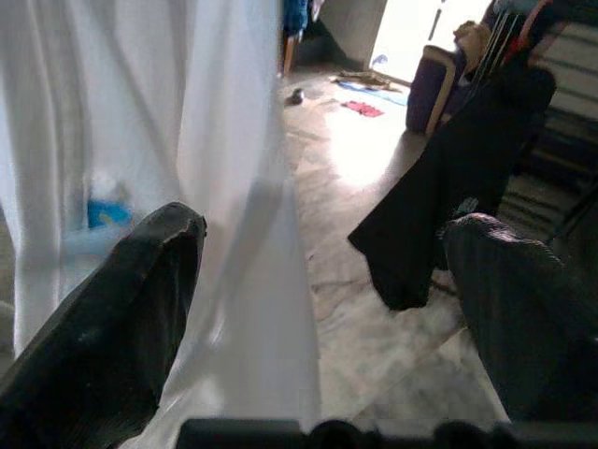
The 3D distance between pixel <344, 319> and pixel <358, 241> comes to 46.2 centimeters.
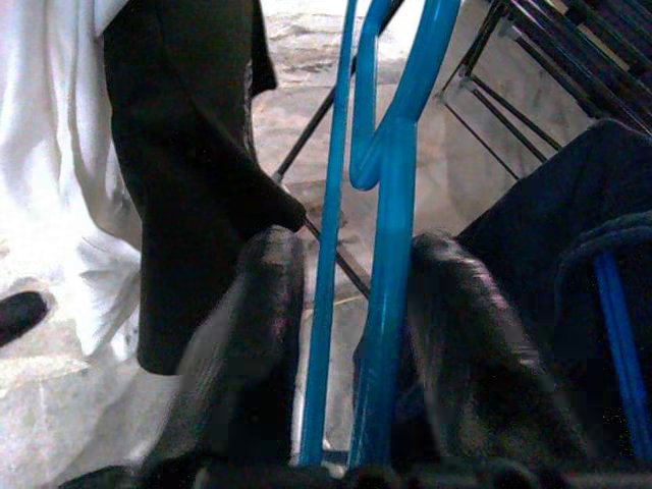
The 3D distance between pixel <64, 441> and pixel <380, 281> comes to 77.9 centimeters.
